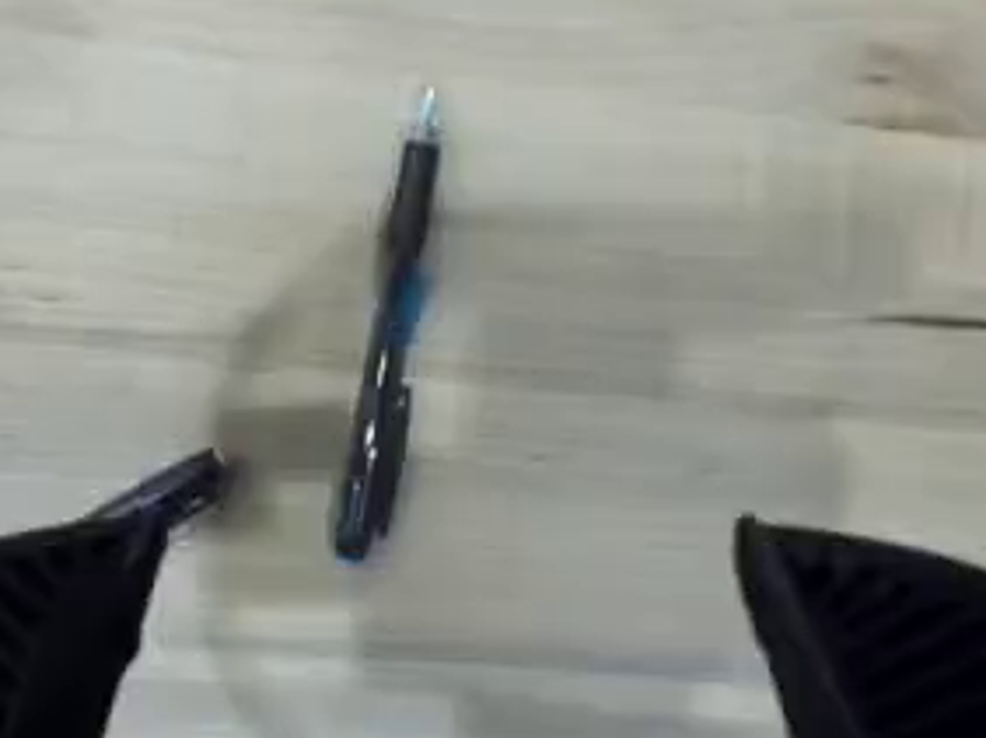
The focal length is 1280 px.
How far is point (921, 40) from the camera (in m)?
0.398
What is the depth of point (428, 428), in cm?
39.5
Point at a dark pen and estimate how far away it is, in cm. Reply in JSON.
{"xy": [386, 396], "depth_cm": 38.7}
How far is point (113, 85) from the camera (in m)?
0.378
